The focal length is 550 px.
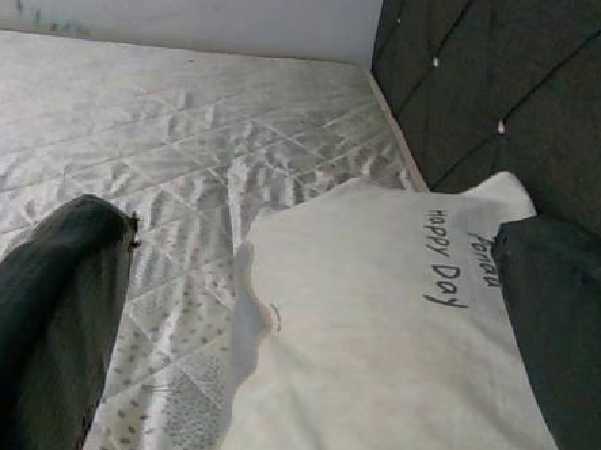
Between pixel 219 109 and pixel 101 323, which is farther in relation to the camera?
pixel 219 109

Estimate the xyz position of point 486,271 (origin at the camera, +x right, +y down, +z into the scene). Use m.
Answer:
(0.158, 0.040, 0.482)

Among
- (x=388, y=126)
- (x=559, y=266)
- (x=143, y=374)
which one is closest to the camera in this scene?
(x=559, y=266)

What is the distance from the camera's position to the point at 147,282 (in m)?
0.658

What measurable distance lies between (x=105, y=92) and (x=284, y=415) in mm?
867

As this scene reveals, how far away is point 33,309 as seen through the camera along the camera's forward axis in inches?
2.52

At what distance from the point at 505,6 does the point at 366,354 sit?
514 mm

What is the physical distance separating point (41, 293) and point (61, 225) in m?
0.017

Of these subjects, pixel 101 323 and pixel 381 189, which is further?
pixel 381 189

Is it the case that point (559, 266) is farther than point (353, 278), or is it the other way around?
point (353, 278)

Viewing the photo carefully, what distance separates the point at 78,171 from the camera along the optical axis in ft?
2.704

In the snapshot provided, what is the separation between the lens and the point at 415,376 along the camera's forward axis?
37.8cm

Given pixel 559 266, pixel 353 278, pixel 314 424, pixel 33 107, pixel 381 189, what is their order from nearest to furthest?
1. pixel 559 266
2. pixel 314 424
3. pixel 353 278
4. pixel 381 189
5. pixel 33 107

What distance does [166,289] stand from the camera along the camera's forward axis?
2.141ft

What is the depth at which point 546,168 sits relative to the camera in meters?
0.598

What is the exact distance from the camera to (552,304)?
8.8 cm

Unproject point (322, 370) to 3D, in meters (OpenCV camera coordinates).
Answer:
(0.015, 0.103, 0.395)

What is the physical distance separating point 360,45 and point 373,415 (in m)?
1.116

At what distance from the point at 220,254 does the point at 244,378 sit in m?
0.310

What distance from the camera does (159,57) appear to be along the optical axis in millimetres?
1236

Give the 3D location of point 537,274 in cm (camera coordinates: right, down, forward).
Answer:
(3.8, 0.8, 9.2)

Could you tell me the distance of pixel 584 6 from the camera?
54.4cm

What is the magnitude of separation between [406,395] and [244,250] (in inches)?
10.90
